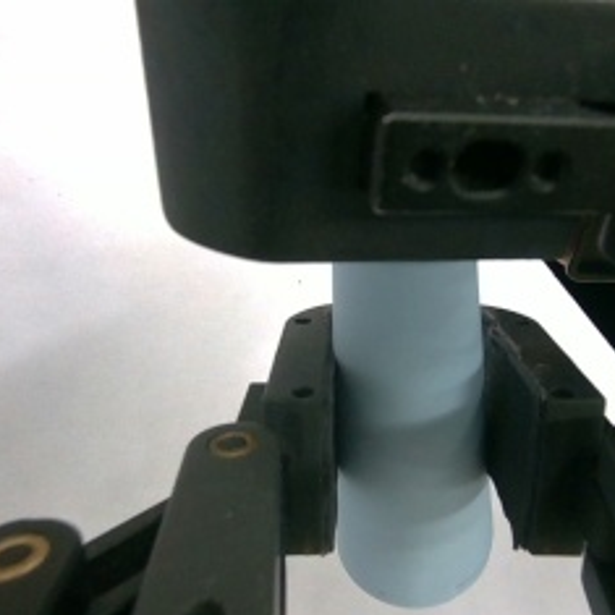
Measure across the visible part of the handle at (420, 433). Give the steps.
Physical size ~ 2.6 cm
Endpoints: (345, 435), (481, 433)
Size in pixels = sqrt((481 - 345)**2 + (435 - 433)**2) = 136 px
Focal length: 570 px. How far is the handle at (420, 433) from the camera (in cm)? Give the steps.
Distance = focal length * physical size / size in pixels = 570 * 2.6 / 136 = 10.9 cm
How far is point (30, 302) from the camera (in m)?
0.142
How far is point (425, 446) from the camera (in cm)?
10.5
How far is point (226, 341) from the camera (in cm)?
17.9
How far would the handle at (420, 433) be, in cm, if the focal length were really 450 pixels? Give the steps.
Distance = focal length * physical size / size in pixels = 450 * 2.6 / 136 = 8.6 cm
